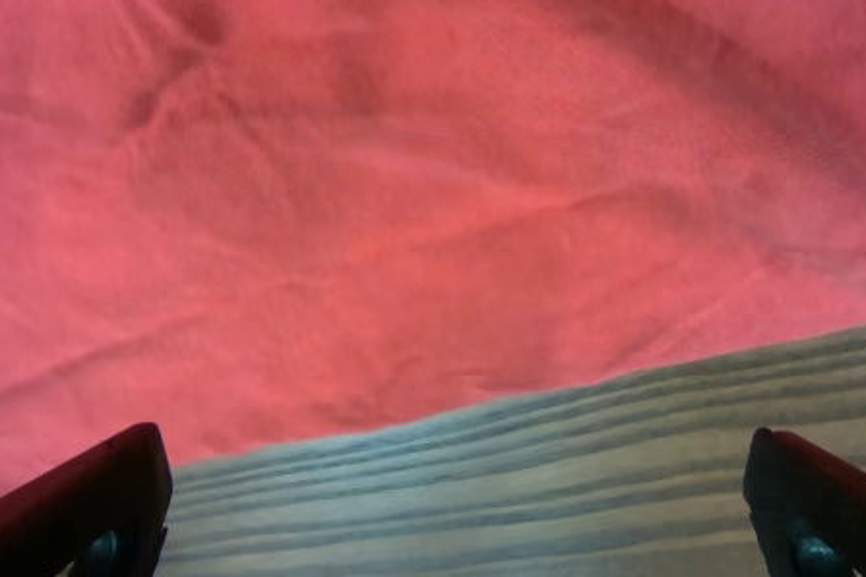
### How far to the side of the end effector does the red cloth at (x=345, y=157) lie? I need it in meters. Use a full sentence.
With respect to the gripper tips, the lateral displacement of the red cloth at (x=345, y=157) is 0.033 m to the left.

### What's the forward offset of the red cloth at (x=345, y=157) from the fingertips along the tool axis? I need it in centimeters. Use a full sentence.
Moving straight along its axis, the tool tip reaches the level of the red cloth at (x=345, y=157) after 8.4 cm.

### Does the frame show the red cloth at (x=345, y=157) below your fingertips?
No.

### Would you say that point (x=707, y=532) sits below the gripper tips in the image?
Yes.

